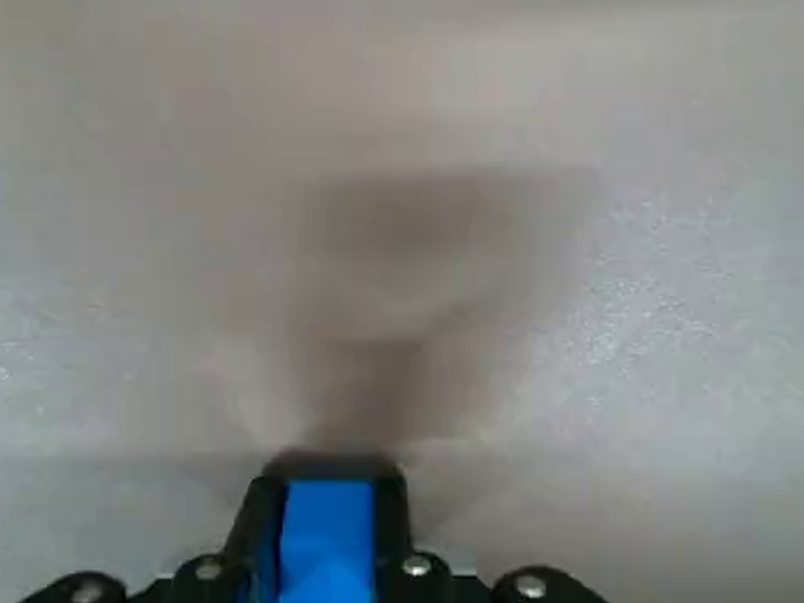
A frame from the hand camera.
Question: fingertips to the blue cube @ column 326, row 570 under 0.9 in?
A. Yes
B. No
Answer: B.

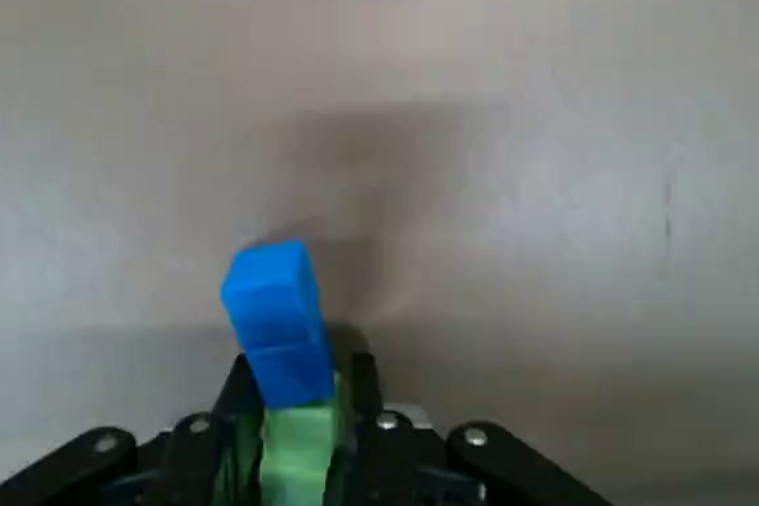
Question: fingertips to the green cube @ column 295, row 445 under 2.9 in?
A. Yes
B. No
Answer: A.

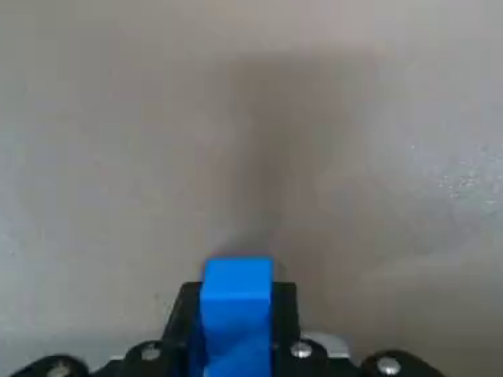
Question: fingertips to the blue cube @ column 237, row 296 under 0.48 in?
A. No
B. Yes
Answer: A.

